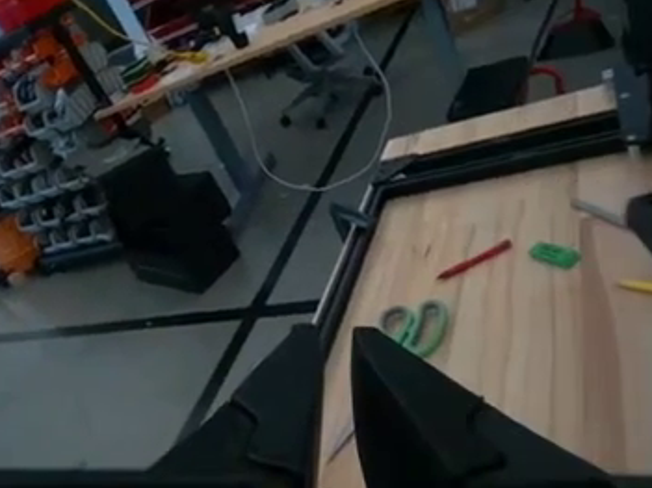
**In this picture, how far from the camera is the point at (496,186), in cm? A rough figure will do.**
About 77 cm.

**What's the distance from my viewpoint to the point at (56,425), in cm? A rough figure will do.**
It's about 223 cm away.

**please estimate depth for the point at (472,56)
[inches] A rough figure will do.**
I'd say 128 in.

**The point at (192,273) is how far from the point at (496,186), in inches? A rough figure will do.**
Around 78 in, point to point.

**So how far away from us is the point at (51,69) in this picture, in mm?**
Close to 2611 mm.

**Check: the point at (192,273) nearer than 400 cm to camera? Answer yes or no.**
Yes.

